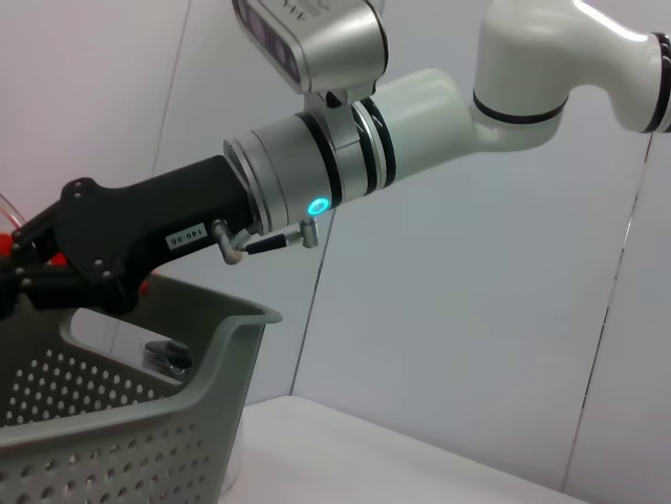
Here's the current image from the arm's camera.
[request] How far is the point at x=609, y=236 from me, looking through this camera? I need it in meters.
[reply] 0.807 m.
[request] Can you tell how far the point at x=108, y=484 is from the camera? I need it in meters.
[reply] 0.255 m.
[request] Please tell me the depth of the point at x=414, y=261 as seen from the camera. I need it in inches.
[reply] 35.2 in.
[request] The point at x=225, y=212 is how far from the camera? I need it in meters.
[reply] 0.351 m.
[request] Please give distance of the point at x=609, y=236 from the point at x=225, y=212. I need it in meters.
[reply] 0.612 m.
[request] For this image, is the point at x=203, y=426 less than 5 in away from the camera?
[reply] No.
